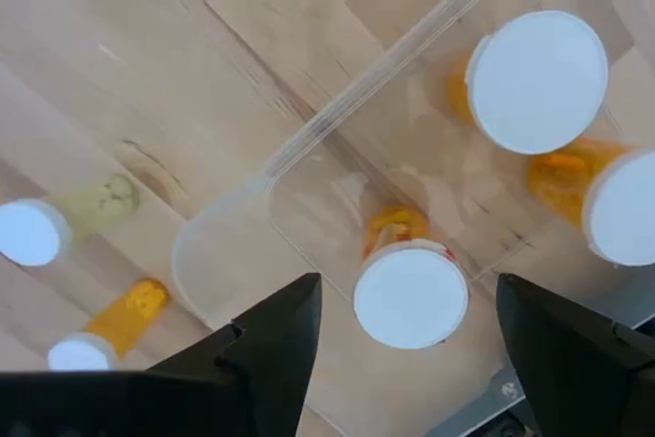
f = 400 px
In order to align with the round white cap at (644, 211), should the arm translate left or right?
right

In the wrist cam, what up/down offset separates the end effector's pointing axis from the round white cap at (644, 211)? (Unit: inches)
up by 0.3

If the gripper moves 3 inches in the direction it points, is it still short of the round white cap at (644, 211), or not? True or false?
false

